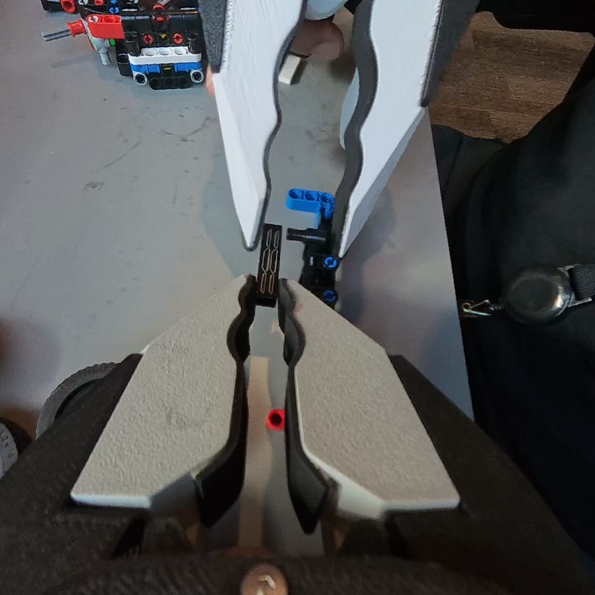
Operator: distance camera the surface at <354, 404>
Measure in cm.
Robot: Approximately 8.2 centimeters.
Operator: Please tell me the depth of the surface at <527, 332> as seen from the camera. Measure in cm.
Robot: Approximately 21.9 centimeters.
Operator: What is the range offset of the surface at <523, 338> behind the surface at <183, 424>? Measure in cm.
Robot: Approximately 14.7 centimeters.
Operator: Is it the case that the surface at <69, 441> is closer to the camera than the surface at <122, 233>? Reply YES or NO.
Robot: YES.
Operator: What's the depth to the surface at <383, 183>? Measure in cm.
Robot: Approximately 16.2 centimeters.
